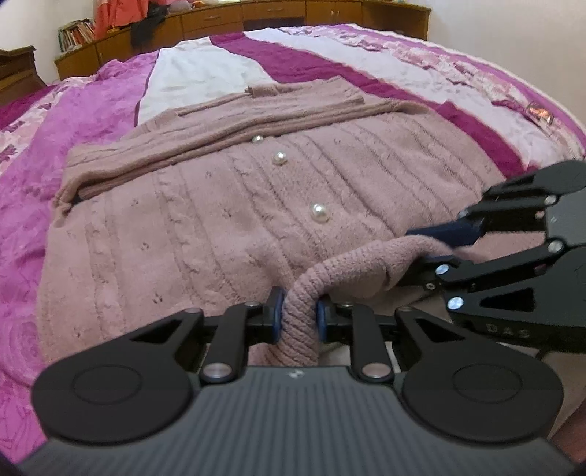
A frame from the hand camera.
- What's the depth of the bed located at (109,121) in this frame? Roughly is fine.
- Around 41cm.
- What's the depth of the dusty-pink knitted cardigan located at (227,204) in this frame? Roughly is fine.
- Around 20cm.
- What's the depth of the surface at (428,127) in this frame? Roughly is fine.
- Around 29cm.
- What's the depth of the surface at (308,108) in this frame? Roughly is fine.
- Around 32cm.
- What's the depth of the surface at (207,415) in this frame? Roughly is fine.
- Around 4cm.
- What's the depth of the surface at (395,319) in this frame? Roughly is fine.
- Around 9cm.
